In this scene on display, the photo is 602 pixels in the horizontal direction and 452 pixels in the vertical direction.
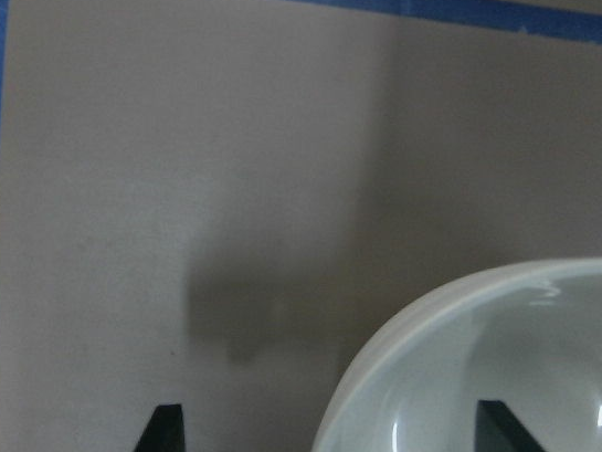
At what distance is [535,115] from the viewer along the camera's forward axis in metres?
0.183

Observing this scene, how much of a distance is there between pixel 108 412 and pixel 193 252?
7.1cm

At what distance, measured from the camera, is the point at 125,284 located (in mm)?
187

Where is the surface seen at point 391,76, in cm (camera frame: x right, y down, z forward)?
(3.1, -5.2, 17.9)

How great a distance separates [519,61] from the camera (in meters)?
0.180

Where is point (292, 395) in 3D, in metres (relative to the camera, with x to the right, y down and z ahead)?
(-0.003, 0.064, 0.193)

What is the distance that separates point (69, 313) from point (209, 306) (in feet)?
0.171

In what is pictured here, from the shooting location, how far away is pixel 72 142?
0.589ft

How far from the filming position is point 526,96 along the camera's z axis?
18.2cm

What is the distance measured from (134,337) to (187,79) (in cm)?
9.6

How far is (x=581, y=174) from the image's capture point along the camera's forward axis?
18.7 cm

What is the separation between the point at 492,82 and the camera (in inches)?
7.12

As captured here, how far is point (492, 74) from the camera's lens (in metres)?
0.180

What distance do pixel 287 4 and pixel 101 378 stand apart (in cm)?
15.2

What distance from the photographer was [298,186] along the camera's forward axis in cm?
18.3

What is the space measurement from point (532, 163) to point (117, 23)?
0.153 metres

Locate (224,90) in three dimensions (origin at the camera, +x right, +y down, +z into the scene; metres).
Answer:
(-0.027, -0.047, 0.179)

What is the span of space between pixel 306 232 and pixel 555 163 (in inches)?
3.62
